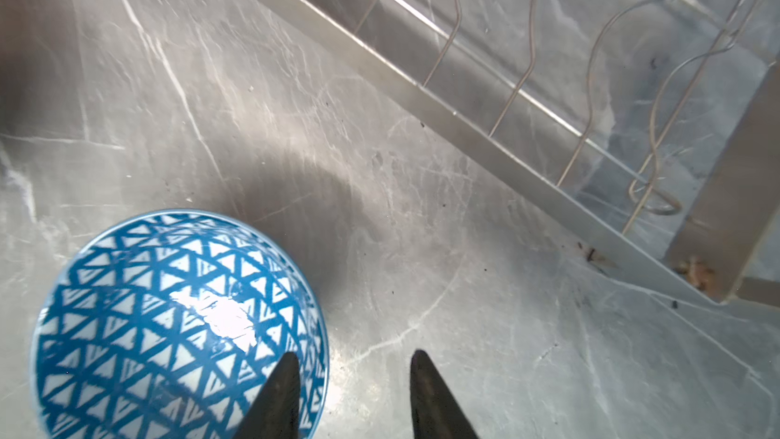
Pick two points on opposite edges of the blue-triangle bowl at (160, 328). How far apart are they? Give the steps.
True size ≈ 11.7 cm
Opposite edges: (33, 343), (328, 343)
Size in pixels = 328 - 33 = 295 px
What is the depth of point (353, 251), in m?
0.19
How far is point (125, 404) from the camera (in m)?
0.14
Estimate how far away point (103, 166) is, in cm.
18.1
